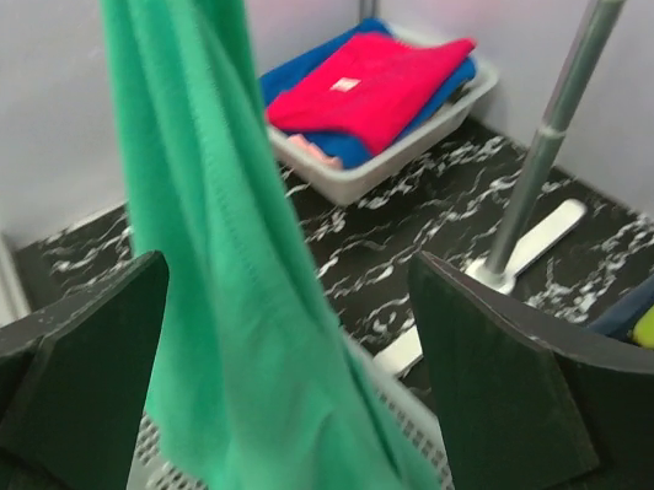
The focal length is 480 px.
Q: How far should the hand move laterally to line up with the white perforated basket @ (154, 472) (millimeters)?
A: left 132 millimeters
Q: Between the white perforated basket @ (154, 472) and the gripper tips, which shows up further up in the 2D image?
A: the gripper tips
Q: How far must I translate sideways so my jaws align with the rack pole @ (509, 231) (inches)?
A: right 9.2 inches
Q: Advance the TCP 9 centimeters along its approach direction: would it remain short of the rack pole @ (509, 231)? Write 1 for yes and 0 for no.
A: 1
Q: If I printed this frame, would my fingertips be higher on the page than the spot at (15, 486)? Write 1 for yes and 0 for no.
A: 1
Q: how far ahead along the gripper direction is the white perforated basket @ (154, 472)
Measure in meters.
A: 0.019 meters
